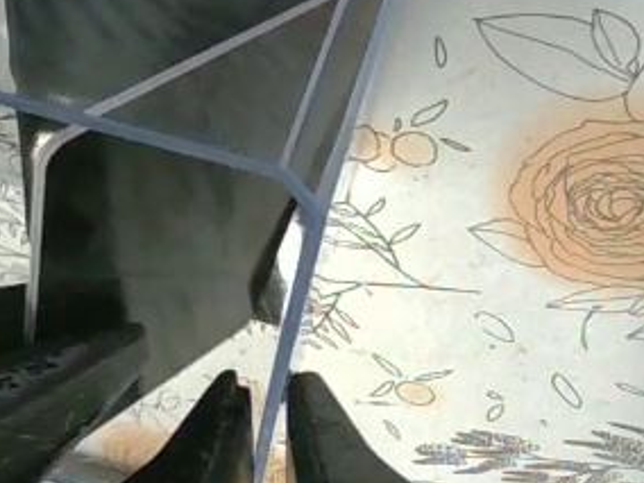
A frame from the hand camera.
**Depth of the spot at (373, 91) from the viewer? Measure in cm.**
16.8

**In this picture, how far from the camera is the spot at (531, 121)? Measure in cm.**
16.4

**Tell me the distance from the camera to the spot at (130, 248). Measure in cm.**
13.1

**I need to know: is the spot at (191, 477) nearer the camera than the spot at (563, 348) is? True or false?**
True.

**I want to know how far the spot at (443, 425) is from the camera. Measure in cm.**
23.6

